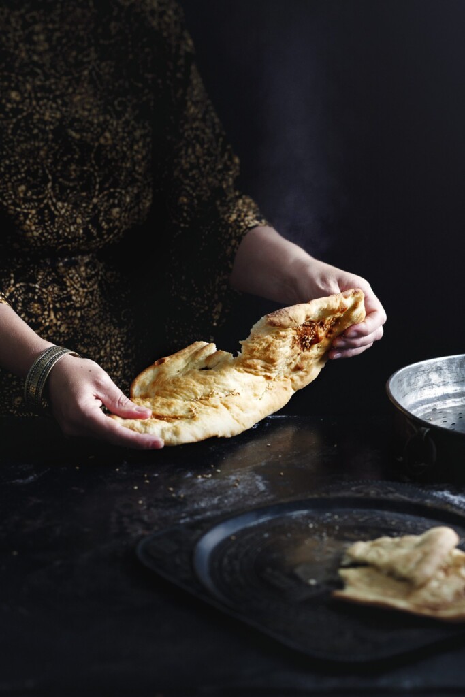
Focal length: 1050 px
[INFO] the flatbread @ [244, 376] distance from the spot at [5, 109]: 41 centimeters
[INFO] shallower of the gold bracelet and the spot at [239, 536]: the spot at [239, 536]
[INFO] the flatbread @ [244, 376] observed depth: 111 centimeters
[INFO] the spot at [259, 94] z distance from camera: 143 centimeters
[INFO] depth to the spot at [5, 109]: 118 centimeters
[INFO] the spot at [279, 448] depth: 104 centimeters
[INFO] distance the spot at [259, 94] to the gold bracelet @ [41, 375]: 57 centimeters
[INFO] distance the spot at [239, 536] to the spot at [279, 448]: 18 centimeters
